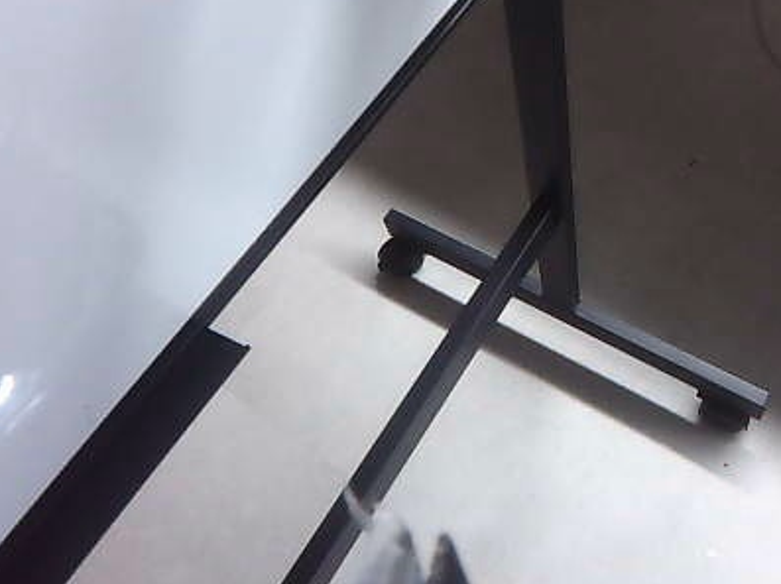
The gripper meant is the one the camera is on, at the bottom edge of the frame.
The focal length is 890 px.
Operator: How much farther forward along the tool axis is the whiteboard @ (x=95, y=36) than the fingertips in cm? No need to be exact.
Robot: 25
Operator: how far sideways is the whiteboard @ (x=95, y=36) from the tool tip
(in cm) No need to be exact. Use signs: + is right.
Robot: -14
